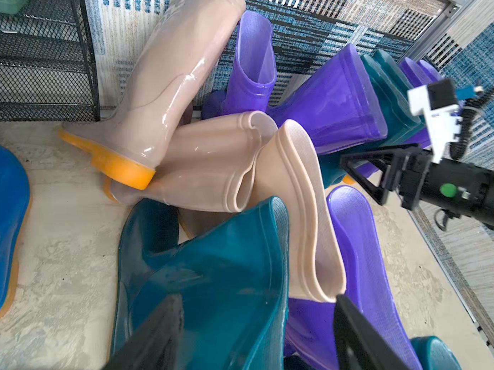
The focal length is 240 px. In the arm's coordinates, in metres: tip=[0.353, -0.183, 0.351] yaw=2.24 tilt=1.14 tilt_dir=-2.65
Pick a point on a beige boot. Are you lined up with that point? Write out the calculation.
Beige boot: at (126, 141)
Spot straight below the gripper: (174, 346)
Error right in the image ≈ -0.112 m
Error up in the image ≈ 0.188 m
Image right, in the arm's axes = (cos(yaw), sin(yaw)) = (cos(2.24), sin(2.24)) = (-0.620, 0.784)
Image up, in the arm's axes = (-sin(yaw), cos(yaw)) = (-0.784, -0.620)
Move = error right × image right + error up × image up = -0.112 × (-0.620, 0.784) + 0.188 × (-0.784, -0.620) = (-0.078, -0.204) m
New position = tip + move = (0.353, -0.183) + (-0.078, -0.204) = (0.275, -0.387) m
Length of the move = √((-0.078)² + (-0.204)²) = 0.218 m
Lined up (within 0.02 m)? 0.218 ≥ 0.02, so no
